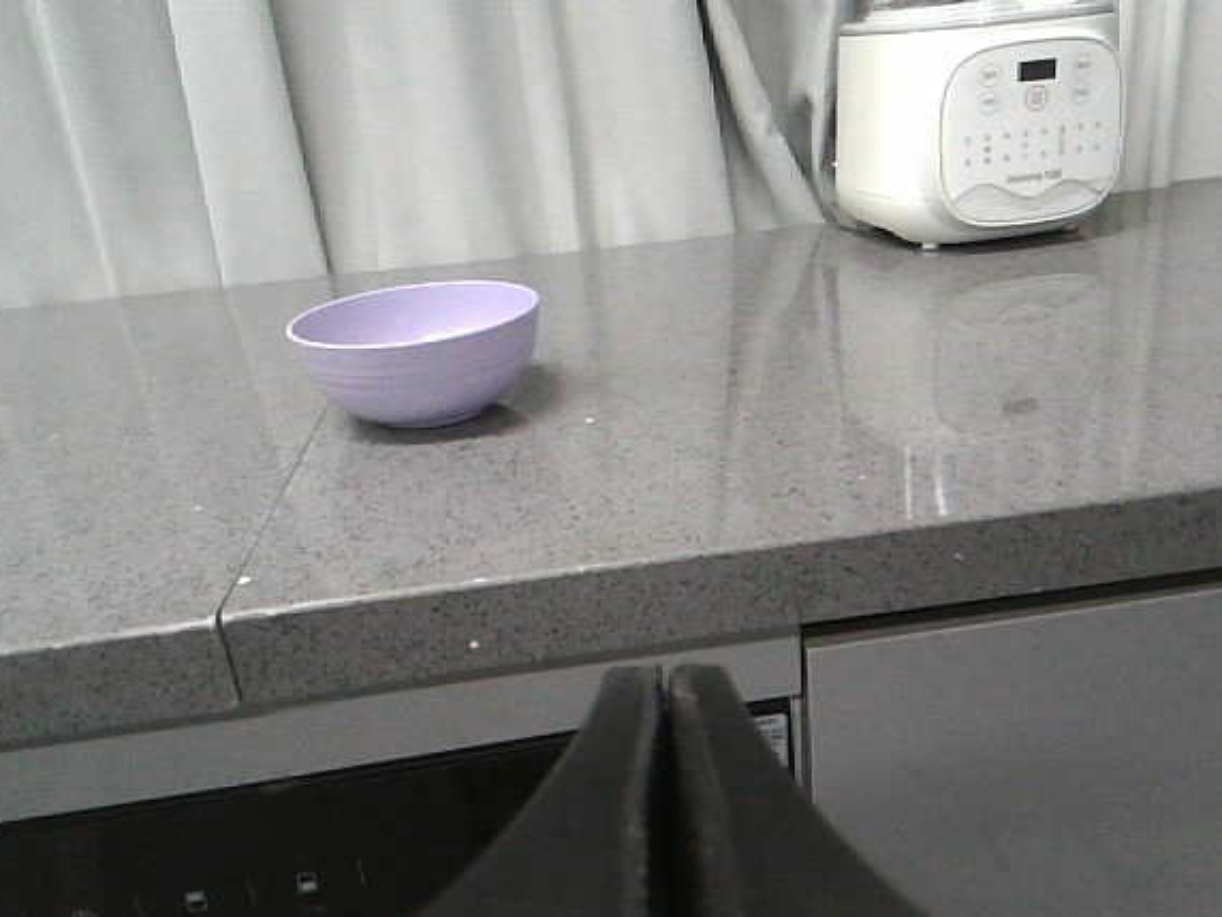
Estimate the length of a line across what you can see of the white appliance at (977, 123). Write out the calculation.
Real size: about 22.3 cm
Edges: (838, 123), (1122, 123)
Size in pixels = 1122 - 838 = 284 px
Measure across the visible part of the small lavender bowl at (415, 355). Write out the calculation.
Real size: about 11.4 cm
Edges: (306, 363), (532, 347)
Size in pixels = sqrt((532 - 306)^2 + (363 - 347)^2) = 227 px
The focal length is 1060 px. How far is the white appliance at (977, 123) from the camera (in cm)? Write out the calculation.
Depth = focal length * real size / size in pixels = 1060 * 22.3 / 284 = 83.2 cm
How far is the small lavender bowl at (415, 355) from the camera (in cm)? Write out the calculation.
Depth = focal length * real size / size in pixels = 1060 * 11.4 / 227 = 53.2 cm
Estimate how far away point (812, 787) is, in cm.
49.2
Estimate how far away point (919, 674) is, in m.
0.47
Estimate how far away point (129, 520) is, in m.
0.50
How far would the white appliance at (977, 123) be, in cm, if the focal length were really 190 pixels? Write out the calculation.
Depth = focal length * real size / size in pixels = 190 * 22.3 / 284 = 14.9 cm
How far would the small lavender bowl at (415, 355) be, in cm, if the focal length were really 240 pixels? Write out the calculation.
Depth = focal length * real size / size in pixels = 240 * 11.4 / 227 = 12.1 cm
